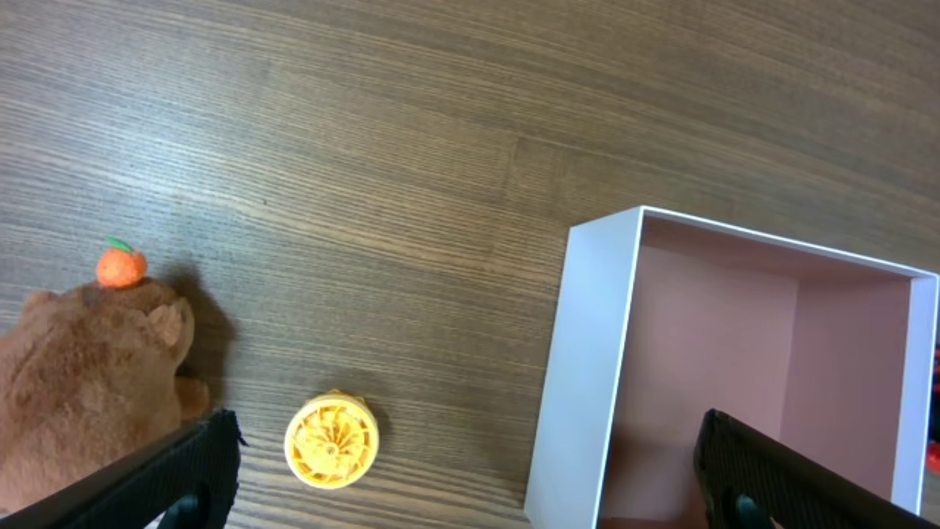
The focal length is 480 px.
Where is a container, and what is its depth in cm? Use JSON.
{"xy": [580, 375], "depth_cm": 26.4}
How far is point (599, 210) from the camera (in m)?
0.331
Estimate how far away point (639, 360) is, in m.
0.330
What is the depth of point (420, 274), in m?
0.305
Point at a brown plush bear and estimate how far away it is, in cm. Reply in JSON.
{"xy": [81, 384], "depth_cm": 19.9}
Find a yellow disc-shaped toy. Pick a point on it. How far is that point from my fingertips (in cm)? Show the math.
Where the fingertips would meet: at (466, 434), depth ≈ 9.5 cm
Yellow disc-shaped toy: at (334, 440), depth ≈ 26.6 cm
Ahead = object depth - fingertip depth = 26.6 - 9.5 = 17.1 cm
Right of the fingertips ≈ -7.6 cm
Down from the fingertips ≈ 6.4 cm
Distance = √(ahead² + right² + down²) = √(17.1² + (-7.6)² + 6.4²) = 19.8 cm
